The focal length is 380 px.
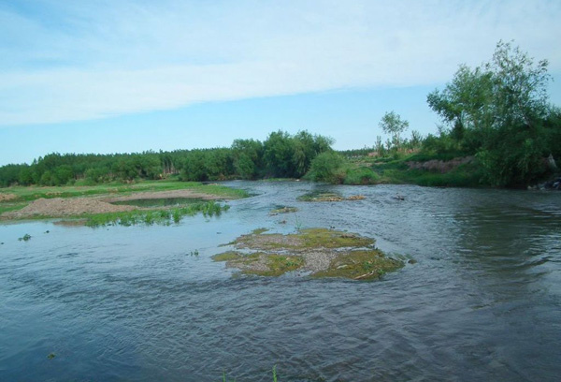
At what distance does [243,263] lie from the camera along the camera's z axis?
16.3m

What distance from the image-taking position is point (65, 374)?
27.9ft

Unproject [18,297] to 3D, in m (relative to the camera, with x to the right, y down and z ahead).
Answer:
(-9.90, 4.01, 14.32)

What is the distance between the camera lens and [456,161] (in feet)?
183

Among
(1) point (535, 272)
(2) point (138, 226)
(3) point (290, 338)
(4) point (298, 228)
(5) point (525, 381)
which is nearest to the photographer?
(5) point (525, 381)

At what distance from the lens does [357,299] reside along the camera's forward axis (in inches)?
450

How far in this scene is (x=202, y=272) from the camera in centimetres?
1570

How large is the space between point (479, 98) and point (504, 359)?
63.2 meters

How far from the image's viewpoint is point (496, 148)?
41531mm

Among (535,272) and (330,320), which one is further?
(535,272)

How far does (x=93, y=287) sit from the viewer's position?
14820 millimetres

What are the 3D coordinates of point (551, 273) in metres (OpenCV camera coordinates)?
(8.85, 2.71, 12.41)

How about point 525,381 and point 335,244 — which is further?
point 335,244

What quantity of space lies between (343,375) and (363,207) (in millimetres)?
27323

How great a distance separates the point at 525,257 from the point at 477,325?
285 inches

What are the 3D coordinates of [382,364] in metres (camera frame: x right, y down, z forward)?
(2.13, 3.60, 7.88)

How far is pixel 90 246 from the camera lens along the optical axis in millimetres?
23547

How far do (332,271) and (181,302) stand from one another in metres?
5.54

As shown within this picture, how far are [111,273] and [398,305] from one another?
12.4 m

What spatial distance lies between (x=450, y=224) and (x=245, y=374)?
18.6 m

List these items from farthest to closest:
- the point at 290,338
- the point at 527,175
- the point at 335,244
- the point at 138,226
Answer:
the point at 527,175
the point at 138,226
the point at 335,244
the point at 290,338

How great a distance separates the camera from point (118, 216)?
3628 cm

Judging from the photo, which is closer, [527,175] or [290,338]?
[290,338]
